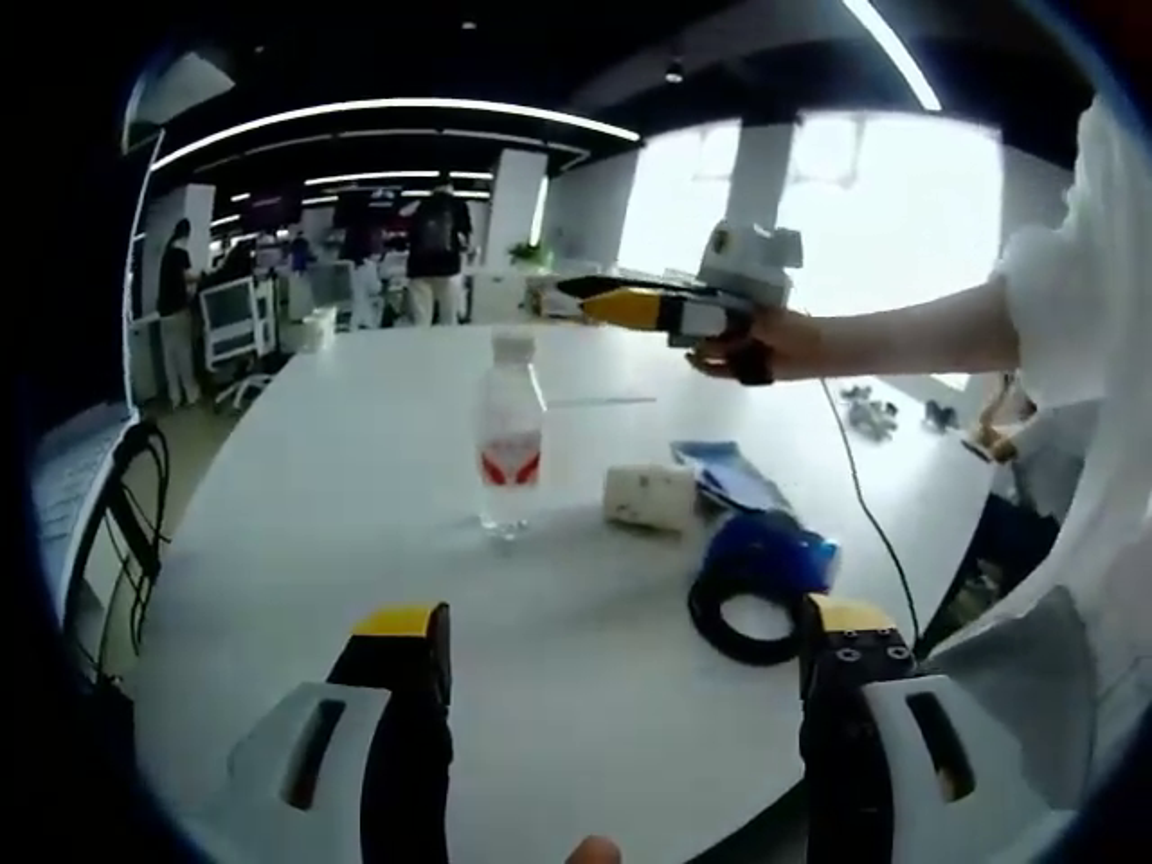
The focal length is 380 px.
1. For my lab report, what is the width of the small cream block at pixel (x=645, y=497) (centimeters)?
6.0 centimeters.
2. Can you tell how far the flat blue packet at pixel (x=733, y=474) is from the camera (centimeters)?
46.8 centimeters.
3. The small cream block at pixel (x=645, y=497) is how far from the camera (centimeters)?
34.6 centimeters.
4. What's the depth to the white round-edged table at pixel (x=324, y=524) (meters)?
0.282 meters.
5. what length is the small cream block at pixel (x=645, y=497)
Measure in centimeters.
8.8 centimeters.
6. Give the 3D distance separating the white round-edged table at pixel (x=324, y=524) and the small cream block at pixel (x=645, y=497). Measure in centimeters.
31.2 centimeters.
